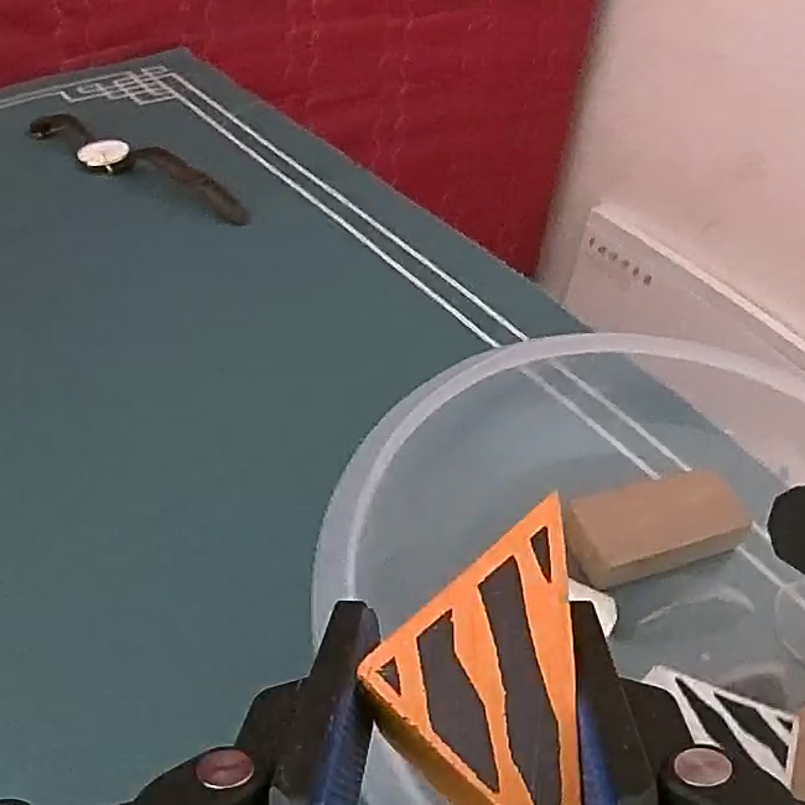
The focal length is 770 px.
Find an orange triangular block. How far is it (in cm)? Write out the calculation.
Position in the image: (469, 686)
Edges: (370, 702), (574, 692)
Size in the image = sqrt((574 - 370)**2 + (702 - 692)**2) = 204 px
Real size ~ 2.7 cm
Distance = focal length * real size / size in the image = 770 * 2.7 / 204 = 10.2 cm
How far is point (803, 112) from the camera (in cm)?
68.8
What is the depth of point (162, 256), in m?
0.318
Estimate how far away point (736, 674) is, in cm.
21.7
